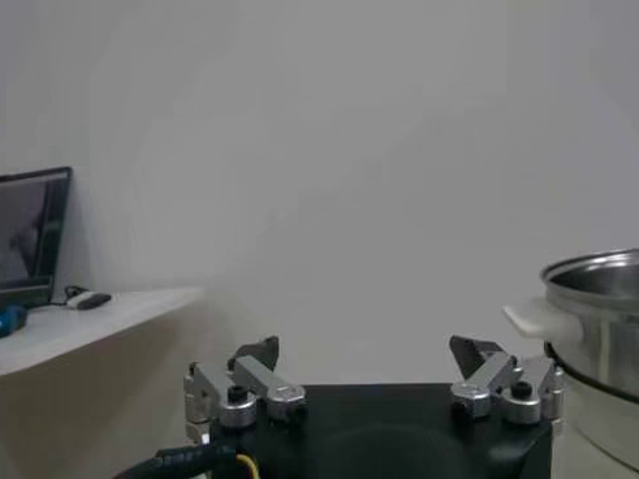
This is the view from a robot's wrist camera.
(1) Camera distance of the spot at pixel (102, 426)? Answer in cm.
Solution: approx. 80.5 cm
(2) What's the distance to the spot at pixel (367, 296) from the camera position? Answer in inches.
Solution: approx. 26.2 in
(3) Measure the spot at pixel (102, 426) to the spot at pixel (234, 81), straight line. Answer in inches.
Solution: approx. 26.1 in
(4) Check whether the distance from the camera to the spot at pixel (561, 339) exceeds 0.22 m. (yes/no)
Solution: yes
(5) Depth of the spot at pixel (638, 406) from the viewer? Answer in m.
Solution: approx. 0.268 m
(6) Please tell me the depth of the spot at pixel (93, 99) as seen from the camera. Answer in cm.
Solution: approx. 75.2 cm
